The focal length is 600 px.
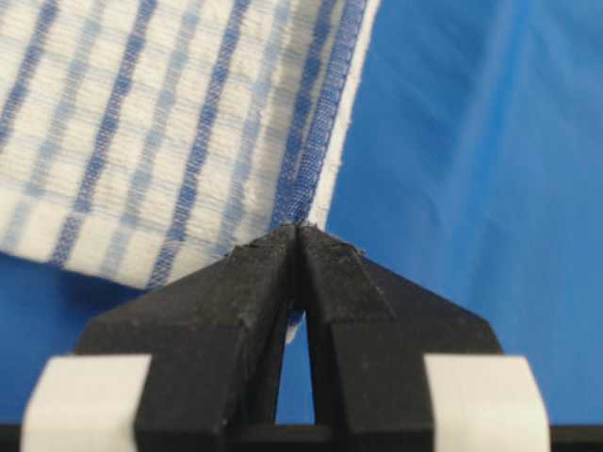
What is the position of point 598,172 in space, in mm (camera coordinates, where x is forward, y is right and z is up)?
(244, 126, 20)

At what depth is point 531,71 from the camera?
239mm

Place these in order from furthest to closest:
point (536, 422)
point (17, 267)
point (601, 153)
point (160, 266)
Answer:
point (601, 153), point (17, 267), point (160, 266), point (536, 422)

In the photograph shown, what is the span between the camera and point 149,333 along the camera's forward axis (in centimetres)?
9.1

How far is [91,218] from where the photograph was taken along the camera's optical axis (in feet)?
0.58

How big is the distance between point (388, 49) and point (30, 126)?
0.13 meters

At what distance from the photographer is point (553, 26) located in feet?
0.80

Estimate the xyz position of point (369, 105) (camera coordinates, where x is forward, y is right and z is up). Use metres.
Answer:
(0.216, 0.028, 0.042)

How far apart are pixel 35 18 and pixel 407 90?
0.13m

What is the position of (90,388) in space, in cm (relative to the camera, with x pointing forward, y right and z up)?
(8.9, -3.0, -2.5)

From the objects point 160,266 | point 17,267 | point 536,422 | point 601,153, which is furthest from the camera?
point 601,153

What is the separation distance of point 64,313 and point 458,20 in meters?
0.19

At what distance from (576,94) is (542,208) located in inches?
2.03

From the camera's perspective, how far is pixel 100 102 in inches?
7.26

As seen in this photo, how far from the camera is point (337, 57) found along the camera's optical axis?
0.627 feet

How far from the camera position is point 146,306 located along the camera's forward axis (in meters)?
0.10

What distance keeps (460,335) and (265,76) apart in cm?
12.9

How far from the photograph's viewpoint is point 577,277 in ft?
0.77

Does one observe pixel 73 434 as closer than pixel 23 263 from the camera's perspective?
Yes

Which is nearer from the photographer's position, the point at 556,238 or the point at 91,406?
the point at 91,406

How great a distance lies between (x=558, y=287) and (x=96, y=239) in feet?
0.56

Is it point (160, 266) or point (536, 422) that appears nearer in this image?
point (536, 422)

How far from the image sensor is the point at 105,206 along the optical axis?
6.99 inches
